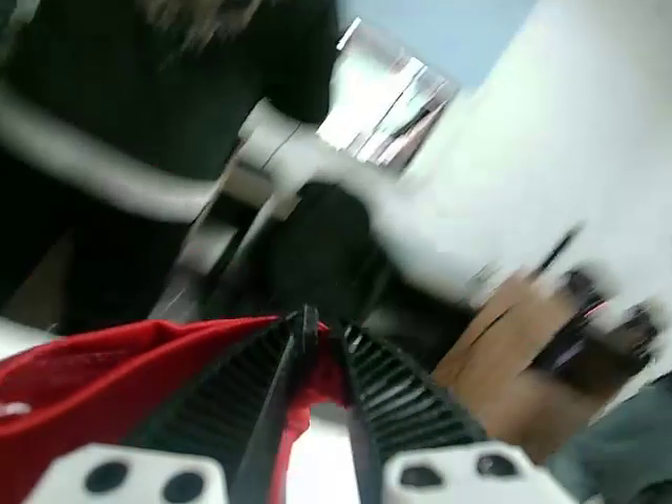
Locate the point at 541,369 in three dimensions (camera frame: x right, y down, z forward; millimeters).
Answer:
(633, 379, 1543)

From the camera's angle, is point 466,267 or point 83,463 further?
point 466,267

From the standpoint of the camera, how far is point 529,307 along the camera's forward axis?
5.202 ft

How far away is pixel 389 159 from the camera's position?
1905 mm

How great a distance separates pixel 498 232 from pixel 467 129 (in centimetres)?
47.1

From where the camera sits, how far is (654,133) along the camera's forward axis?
1998 mm

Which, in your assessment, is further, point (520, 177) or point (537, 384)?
point (520, 177)

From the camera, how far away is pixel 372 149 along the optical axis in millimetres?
1886

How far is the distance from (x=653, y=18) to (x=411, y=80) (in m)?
0.99

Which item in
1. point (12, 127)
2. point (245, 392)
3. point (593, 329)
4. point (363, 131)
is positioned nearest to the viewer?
point (245, 392)

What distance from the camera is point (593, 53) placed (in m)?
1.85

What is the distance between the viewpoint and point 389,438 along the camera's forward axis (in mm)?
84

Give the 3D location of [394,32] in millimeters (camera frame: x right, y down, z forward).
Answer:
(176, -812, 1751)

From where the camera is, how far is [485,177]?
77.71 inches

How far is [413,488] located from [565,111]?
2.13 m

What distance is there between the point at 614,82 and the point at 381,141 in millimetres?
965

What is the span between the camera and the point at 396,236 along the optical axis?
79.64 inches

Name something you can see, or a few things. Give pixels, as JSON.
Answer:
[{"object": "red shirt", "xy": [105, 378]}]
